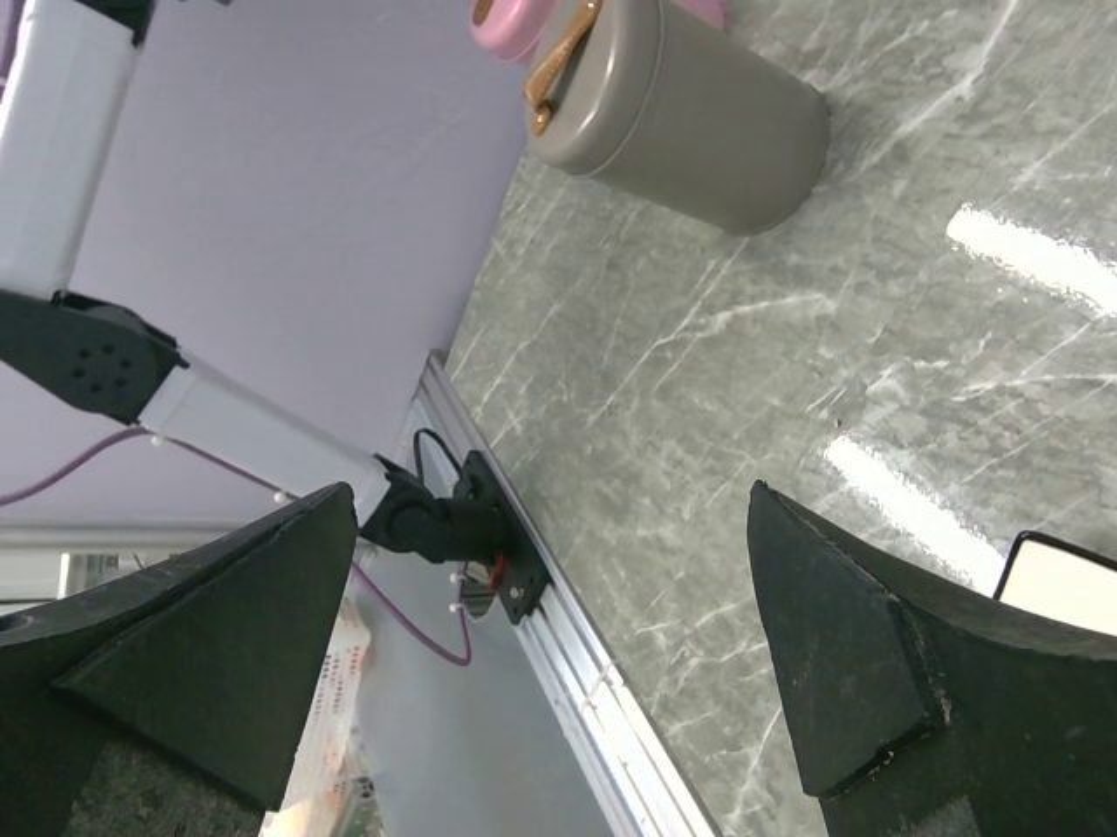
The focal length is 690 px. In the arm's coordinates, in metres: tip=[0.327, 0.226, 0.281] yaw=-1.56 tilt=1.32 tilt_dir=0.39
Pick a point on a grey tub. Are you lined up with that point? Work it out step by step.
Grey tub: at (681, 114)
Going straight down, the gripper lands at: (1040, 539)
Error right in the image: about -0.100 m
Error up in the image: about 0.224 m
Image right, in the arm's axes = (cos(yaw), sin(yaw)) = (cos(-1.56), sin(-1.56)) = (0.011, -1.000)
Image up, in the arm's axes = (-sin(yaw), cos(yaw)) = (1.000, 0.011)
Move = error right * image right + error up * image up = -0.100 * (0.011, -1.000) + 0.224 * (1.000, 0.011) = (0.223, 0.102) m
New position = tip + move = (0.327, 0.226) + (0.223, 0.102) = (0.550, 0.328) m
Length of the move = sqrt(0.223^2 + 0.102^2) = 0.245 m
Lined up (within 0.02 m)? 0.245 >= 0.02, so no
